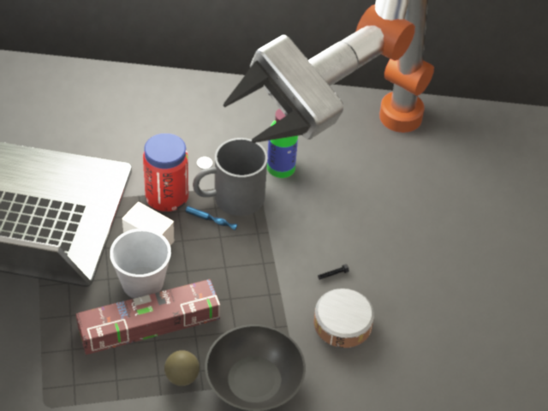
- Q: distance between the ball at (181,368) and the spot at (274,201)? Use centimetres.
= 37
- Q: distance between the spot at (320,9) and the spot at (440,324)? Use centimetres.
= 62
- Q: distance between the bowl at (255,367) and the mug at (235,187)? Use centimetres.
= 29
- Q: distance between the spot at (183,104) and the cup at (140,259)? Use centimetres.
= 35
- Q: distance between the spot at (226,314) and the spot at (229,143)? Use centimetres.
= 27
- Give me the range from the camera to the cup at (140,259). Use centimetres.
= 169
- I'd like the distance from the camera to the ball at (181,368). Use centimetres.
= 154
